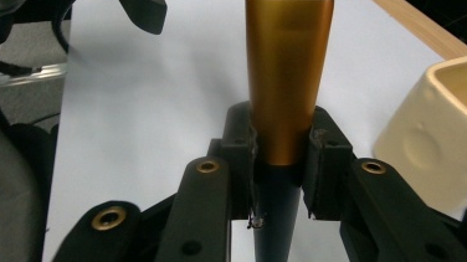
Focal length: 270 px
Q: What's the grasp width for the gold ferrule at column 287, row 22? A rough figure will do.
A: 0.02 m
